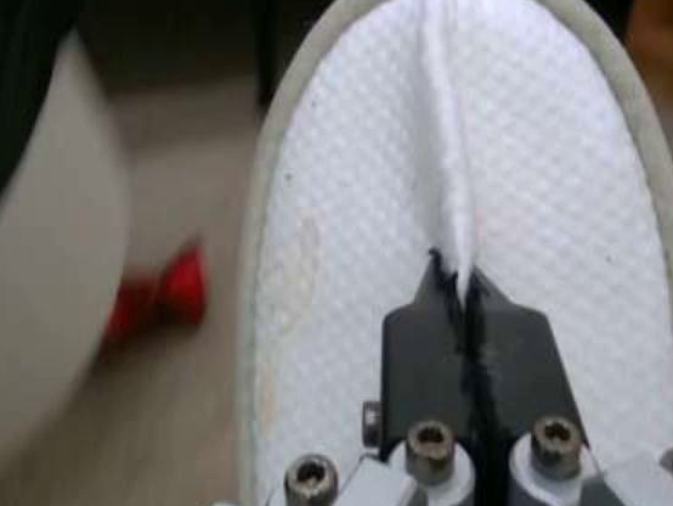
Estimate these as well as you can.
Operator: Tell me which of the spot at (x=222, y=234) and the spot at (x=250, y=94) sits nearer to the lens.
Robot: The spot at (x=222, y=234).
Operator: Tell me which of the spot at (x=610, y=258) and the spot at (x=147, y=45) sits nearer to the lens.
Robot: The spot at (x=610, y=258).
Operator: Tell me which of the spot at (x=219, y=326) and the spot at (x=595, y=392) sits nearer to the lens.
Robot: The spot at (x=595, y=392).
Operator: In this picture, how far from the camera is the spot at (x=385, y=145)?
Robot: That's 5.7in.
